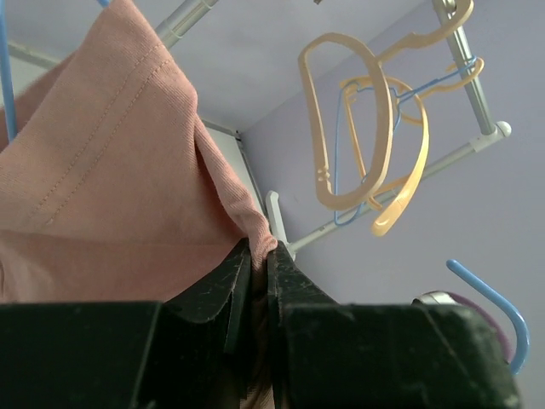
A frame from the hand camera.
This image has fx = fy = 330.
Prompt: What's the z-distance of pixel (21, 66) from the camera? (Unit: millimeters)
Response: Its depth is about 485 mm.

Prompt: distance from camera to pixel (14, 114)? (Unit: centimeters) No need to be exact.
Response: Depth: 12 cm.

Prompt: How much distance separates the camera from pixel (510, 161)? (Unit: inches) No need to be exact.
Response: Pixel (510, 161) sits about 25 in away.

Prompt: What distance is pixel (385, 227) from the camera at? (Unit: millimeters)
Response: Depth: 376 mm.

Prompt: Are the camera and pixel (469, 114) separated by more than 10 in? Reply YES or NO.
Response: YES

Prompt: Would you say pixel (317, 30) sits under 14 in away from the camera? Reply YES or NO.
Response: NO

